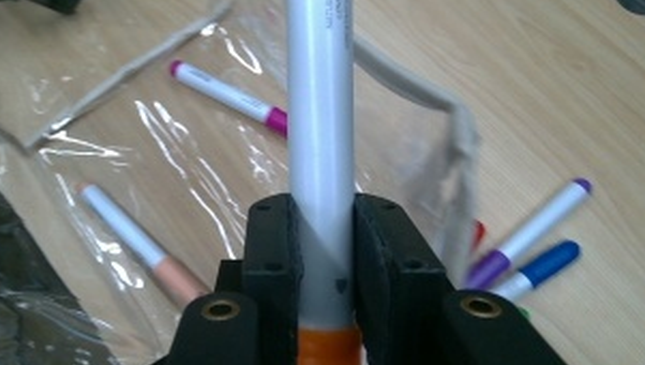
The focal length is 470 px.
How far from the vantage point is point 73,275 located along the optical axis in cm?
31.8

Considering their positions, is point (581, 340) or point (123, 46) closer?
point (581, 340)

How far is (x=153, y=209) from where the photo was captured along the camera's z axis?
33.6cm

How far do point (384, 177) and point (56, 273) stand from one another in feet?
0.830

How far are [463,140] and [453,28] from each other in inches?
11.61

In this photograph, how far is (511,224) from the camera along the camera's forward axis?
35.4cm

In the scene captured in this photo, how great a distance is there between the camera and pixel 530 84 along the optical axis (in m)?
0.392

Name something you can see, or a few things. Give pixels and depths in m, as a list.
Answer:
- orange marker (320, 93): 0.115 m

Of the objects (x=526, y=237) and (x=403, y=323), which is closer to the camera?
(x=403, y=323)

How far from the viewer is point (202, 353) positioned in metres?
0.061

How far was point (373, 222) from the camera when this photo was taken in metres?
0.095

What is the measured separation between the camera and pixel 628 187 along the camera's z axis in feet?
1.211

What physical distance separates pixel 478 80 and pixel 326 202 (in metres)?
0.319

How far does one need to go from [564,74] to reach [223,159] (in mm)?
283

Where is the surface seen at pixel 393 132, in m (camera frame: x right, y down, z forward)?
(0.053, -0.038, 0.366)

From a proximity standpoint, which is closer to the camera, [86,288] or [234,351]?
[234,351]

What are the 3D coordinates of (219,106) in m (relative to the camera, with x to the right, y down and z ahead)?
(-0.082, -0.060, 0.366)

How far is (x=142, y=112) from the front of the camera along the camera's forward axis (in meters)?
0.360
